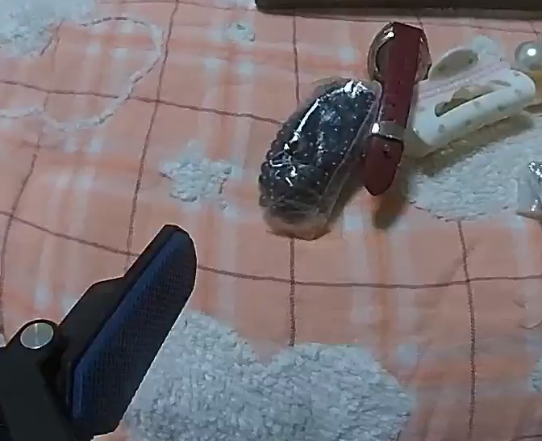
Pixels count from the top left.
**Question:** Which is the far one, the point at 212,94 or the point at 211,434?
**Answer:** the point at 212,94

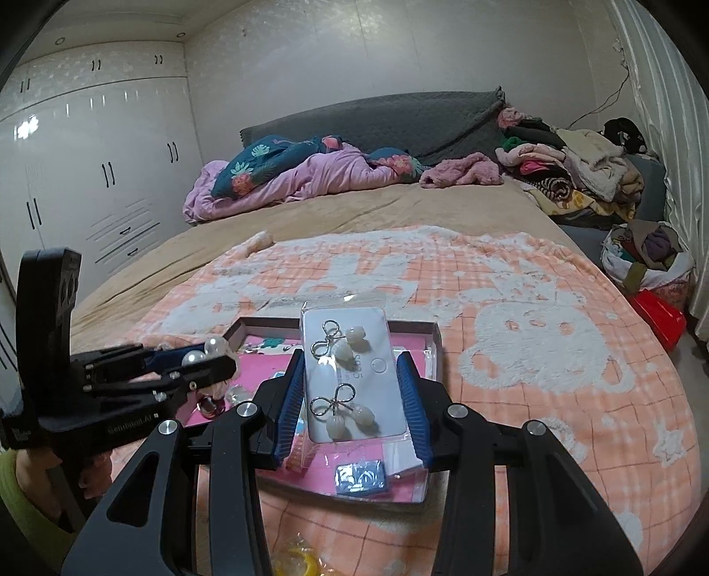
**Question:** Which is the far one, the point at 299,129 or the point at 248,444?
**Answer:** the point at 299,129

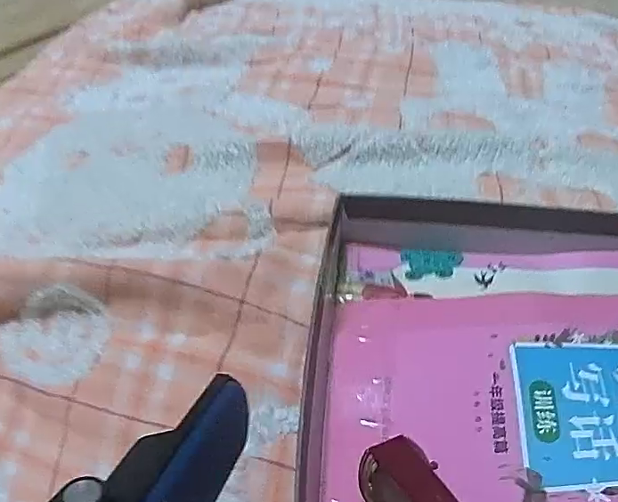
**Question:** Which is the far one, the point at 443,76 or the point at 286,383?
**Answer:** the point at 443,76

